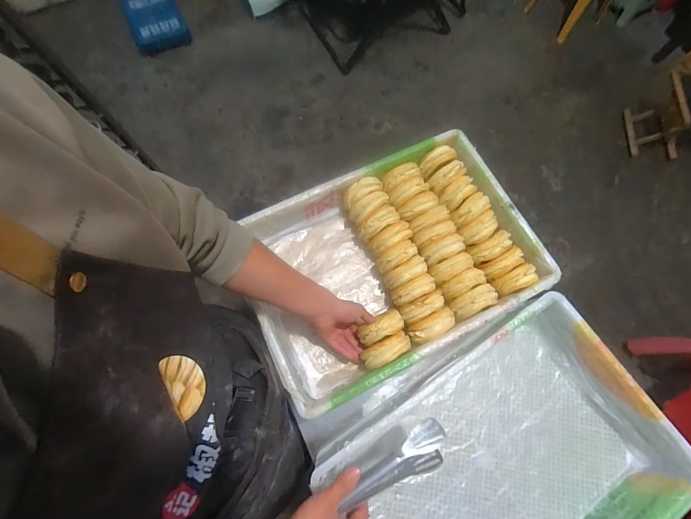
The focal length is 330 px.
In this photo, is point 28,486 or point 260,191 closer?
point 28,486

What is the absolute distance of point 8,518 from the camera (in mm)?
169

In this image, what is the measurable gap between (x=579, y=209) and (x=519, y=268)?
4.466ft

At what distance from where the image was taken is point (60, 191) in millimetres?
231

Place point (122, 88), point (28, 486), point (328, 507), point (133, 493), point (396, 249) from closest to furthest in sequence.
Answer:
point (28, 486) → point (133, 493) → point (328, 507) → point (396, 249) → point (122, 88)

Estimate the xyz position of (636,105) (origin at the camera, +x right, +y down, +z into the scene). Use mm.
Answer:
(1733, -918, 1938)

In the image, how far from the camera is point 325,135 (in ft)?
6.309

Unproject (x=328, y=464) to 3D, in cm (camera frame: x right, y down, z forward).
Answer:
(-2.9, 35.3, 56.1)

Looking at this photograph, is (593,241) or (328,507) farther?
(593,241)

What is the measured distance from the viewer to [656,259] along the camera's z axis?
1718mm

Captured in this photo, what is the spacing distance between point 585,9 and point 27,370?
9.645 feet

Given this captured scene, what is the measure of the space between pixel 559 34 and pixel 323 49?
1.456m

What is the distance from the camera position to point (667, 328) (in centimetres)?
153.5

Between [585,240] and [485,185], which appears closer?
[485,185]

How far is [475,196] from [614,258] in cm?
139.8

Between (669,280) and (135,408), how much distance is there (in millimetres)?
2308

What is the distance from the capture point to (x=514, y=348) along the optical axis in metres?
0.747

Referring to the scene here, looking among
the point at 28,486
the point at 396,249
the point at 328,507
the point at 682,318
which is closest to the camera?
the point at 28,486

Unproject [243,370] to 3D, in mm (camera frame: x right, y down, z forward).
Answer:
(-147, 161, 470)

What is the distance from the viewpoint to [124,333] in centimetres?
27.2

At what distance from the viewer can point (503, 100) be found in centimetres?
201.0

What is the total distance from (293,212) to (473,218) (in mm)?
408

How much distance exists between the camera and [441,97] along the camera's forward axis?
6.945 ft
